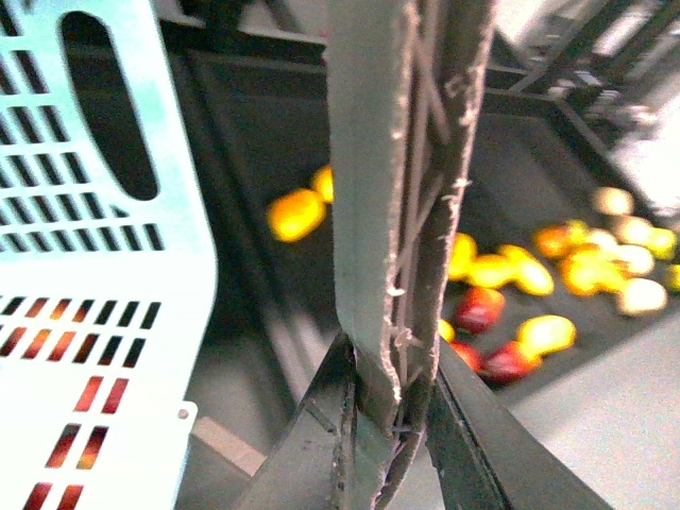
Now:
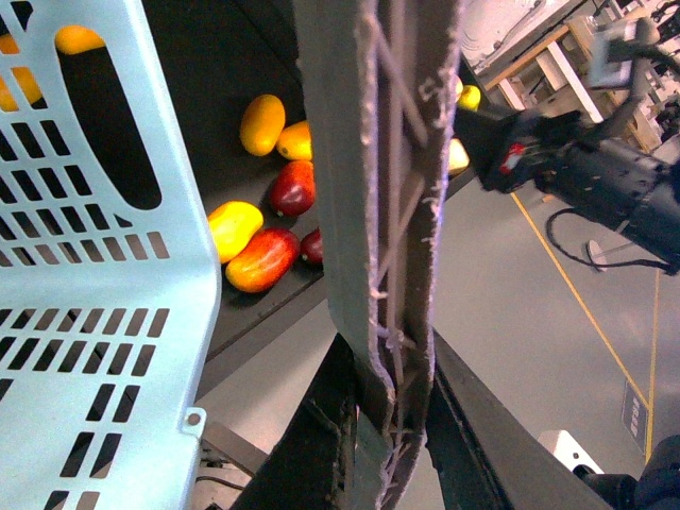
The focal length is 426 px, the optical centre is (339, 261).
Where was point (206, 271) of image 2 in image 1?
moved
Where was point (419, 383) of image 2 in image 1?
on the gripper
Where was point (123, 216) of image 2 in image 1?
moved
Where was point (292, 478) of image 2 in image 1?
on the gripper
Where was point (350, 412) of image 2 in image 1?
on the gripper
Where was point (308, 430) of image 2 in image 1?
on the gripper
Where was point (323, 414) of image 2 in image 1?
on the gripper
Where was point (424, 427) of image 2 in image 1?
on the gripper
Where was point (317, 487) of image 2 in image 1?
on the gripper
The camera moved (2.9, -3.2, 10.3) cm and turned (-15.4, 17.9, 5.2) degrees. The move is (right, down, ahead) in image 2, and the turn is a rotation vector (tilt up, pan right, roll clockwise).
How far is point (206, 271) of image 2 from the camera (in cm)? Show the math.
In image 1: it moved, so can't triangulate
Depth by eye ≈ 28.2 cm
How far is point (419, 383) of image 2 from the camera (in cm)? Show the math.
In image 1: it moves with the camera, so can't triangulate
Depth by eye ≈ 7.7 cm
